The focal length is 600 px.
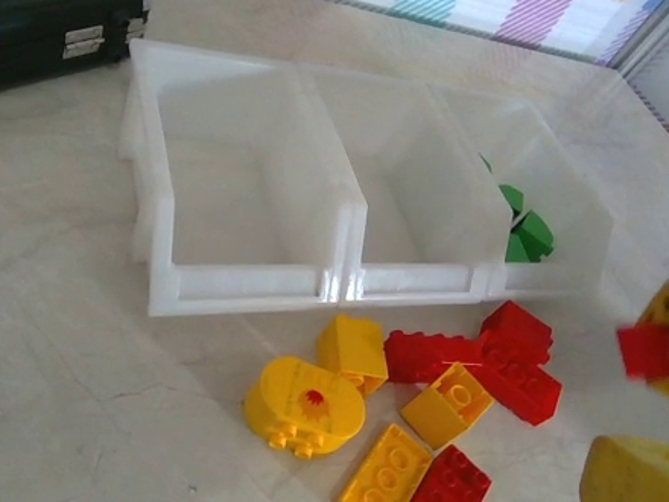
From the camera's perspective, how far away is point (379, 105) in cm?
49.1

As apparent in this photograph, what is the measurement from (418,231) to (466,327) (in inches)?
3.39

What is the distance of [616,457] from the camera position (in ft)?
0.293

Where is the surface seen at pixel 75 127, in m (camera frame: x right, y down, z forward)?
(-0.188, -0.090, 0.416)

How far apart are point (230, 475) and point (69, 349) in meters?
0.112

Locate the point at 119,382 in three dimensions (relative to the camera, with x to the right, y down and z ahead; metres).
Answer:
(-0.119, 0.073, 0.320)

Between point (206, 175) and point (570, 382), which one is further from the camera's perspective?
point (570, 382)

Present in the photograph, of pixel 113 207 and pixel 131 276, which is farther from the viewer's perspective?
pixel 113 207

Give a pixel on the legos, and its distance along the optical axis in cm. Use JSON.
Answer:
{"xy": [408, 411], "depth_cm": 37.8}

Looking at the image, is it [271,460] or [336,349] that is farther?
[336,349]

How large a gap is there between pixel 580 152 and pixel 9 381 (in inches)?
25.41

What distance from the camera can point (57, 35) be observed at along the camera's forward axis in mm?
398

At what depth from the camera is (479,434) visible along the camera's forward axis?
406mm

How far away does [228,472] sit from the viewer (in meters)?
0.317

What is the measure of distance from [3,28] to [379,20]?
0.467m

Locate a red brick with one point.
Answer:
[651,350]

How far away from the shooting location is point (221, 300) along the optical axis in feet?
1.118

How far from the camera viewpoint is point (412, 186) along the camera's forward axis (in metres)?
0.504

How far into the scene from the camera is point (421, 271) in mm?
411
